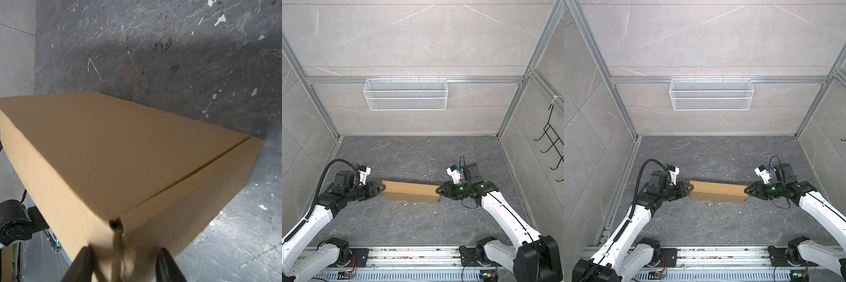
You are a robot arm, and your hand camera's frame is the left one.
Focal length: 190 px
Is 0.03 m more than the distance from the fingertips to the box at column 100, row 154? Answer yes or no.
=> no
